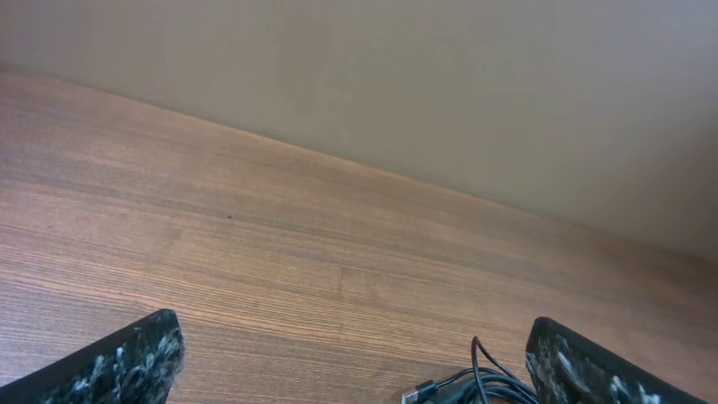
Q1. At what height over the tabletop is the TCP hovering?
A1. The fingertips are 0.174 metres off the tabletop.

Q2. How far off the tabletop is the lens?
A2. The lens's height over the tabletop is 0.247 metres.

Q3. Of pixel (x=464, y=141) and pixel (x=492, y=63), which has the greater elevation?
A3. The one that's higher is pixel (x=492, y=63).

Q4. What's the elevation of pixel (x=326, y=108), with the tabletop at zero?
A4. Pixel (x=326, y=108) is 0.074 metres above the tabletop.

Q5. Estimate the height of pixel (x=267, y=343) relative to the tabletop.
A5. Measured up from the tabletop, pixel (x=267, y=343) is at 0.000 metres.

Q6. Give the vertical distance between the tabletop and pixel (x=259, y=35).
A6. Relative to the tabletop, the height of pixel (x=259, y=35) is 0.149 metres.

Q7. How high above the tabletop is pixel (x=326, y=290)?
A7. Measured up from the tabletop, pixel (x=326, y=290) is at 0.000 metres.

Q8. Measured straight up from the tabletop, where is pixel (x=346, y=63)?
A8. Measured up from the tabletop, pixel (x=346, y=63) is at 0.151 metres.

